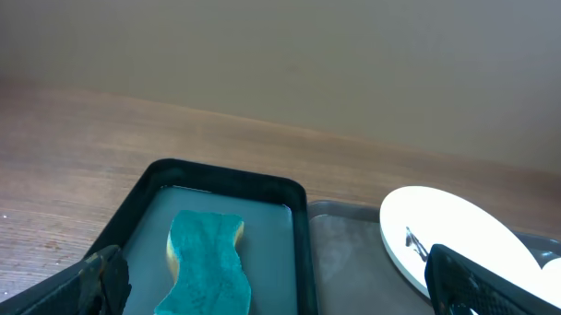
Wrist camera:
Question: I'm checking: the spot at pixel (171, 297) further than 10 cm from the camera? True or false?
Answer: True

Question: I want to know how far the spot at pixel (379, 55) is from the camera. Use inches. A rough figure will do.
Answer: Approximately 22 in

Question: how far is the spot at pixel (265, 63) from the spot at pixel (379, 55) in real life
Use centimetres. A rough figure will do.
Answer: Approximately 21 cm

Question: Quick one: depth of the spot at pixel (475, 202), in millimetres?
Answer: Approximately 507 mm

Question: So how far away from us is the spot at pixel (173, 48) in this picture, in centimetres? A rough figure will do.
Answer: Approximately 54 cm

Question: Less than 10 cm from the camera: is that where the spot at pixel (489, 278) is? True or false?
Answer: True

